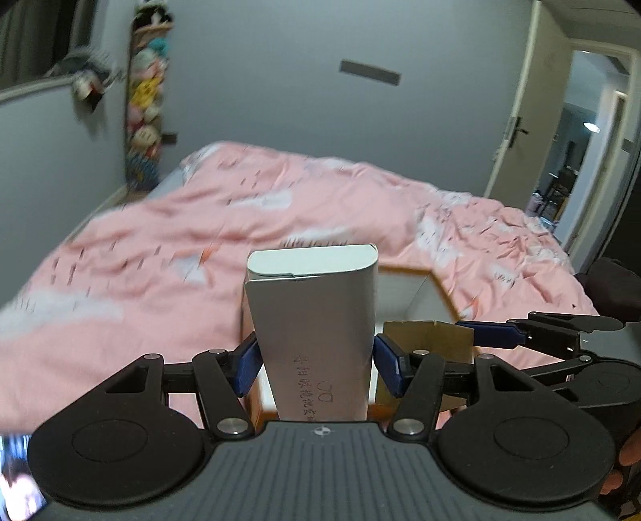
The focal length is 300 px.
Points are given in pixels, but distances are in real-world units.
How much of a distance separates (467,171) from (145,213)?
2212 millimetres

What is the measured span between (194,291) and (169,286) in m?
0.040

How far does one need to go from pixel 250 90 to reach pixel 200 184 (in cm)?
139.4

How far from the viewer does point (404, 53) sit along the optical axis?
1.627 meters

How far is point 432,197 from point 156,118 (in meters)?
1.793

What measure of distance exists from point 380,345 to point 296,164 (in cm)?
98.3

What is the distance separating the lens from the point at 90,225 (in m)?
0.473

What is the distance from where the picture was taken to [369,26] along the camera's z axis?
4.935 ft

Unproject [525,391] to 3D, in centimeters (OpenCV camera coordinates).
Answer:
(6.1, 3.7, 6.9)

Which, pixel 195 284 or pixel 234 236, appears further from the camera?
pixel 234 236

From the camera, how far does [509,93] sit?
1682 millimetres

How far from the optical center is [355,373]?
0.128m

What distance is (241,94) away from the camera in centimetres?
171.0

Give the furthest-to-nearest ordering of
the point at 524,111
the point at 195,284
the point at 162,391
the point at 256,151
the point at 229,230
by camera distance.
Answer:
the point at 524,111
the point at 256,151
the point at 229,230
the point at 195,284
the point at 162,391

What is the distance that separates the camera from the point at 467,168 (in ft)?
6.661

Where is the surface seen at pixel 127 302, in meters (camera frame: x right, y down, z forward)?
(-0.272, 0.049, 0.353)

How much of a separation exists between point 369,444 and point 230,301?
398mm

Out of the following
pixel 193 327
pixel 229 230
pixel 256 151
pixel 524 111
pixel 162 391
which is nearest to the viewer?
pixel 162 391

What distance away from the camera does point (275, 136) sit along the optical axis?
191.3 cm

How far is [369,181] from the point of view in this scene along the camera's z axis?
0.787 meters

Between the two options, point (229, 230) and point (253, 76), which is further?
point (253, 76)

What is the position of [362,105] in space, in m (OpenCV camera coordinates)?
(0.279, -1.120, 1.840)

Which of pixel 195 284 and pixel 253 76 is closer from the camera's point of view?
pixel 195 284
